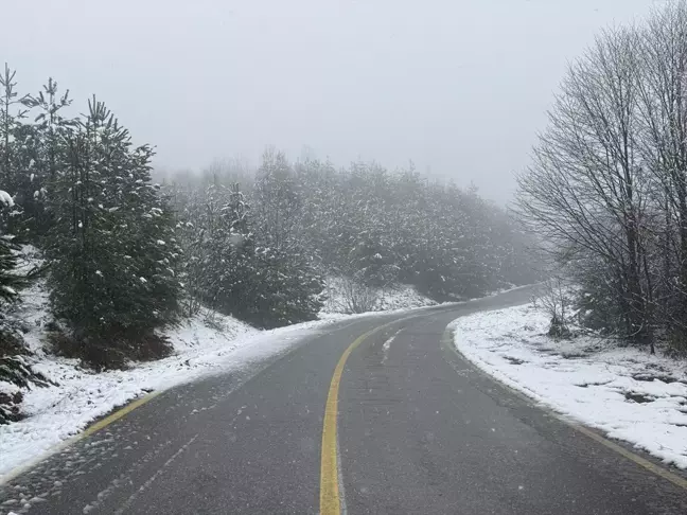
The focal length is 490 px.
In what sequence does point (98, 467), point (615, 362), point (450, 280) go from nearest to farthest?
point (98, 467) < point (615, 362) < point (450, 280)

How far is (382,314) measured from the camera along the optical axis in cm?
3281

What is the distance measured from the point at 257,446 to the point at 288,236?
1204 inches

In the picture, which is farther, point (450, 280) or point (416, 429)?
point (450, 280)

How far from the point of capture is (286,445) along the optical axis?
5.02 metres

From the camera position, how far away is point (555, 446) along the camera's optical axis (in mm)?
5152

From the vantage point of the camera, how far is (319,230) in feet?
182

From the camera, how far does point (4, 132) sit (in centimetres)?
1872

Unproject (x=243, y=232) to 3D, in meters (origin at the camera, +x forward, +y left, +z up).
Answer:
(26.38, 5.35, 1.33)

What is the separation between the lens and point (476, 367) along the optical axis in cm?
1047

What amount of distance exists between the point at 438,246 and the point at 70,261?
174ft

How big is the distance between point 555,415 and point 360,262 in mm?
42999

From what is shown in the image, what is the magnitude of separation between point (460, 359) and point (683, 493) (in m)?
7.64

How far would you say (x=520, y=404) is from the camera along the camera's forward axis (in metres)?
7.08

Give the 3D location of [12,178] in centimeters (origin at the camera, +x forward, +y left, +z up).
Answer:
(1725, 1158, 276)

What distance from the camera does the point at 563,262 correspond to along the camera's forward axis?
13086 mm

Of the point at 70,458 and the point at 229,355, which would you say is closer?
the point at 70,458

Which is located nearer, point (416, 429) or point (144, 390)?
point (416, 429)

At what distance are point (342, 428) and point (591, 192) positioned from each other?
28.8ft

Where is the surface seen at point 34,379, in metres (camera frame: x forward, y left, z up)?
(7.54, 4.72, -1.87)

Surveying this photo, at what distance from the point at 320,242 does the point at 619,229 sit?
4374 cm

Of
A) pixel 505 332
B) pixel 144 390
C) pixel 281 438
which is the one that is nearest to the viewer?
pixel 281 438

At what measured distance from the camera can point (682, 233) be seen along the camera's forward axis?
387 inches
